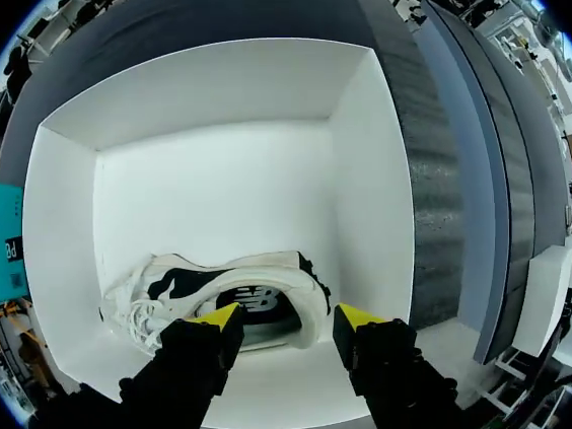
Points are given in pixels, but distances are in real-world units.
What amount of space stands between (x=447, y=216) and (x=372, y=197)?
0.221 m

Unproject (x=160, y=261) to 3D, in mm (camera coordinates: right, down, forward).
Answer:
(-153, 55, 225)

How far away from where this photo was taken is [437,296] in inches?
10.51

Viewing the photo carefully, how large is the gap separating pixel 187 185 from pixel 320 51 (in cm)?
21.2

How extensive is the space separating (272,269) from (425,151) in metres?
0.293

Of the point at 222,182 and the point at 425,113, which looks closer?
the point at 222,182

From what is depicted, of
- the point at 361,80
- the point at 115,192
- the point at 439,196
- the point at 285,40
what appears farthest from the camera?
the point at 439,196

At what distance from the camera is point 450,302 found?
26.9 centimetres

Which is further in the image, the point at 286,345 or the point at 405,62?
the point at 405,62

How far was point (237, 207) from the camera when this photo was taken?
0.823 feet

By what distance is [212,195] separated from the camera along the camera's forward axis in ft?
0.821

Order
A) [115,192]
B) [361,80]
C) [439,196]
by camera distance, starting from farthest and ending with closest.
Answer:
[439,196]
[115,192]
[361,80]

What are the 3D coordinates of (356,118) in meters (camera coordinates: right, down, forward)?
(0.066, -0.092, 0.181)

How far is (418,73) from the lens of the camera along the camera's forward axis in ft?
0.957

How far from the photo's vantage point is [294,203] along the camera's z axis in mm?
256

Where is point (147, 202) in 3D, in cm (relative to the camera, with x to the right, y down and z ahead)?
(-18.5, -1.8, 24.4)

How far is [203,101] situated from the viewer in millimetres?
197

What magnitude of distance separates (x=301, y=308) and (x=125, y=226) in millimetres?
261

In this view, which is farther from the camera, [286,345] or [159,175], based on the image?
[159,175]

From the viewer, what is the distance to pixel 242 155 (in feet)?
0.839

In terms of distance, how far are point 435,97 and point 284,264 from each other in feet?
1.335

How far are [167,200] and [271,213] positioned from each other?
0.136 m

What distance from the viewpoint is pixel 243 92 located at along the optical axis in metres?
0.192
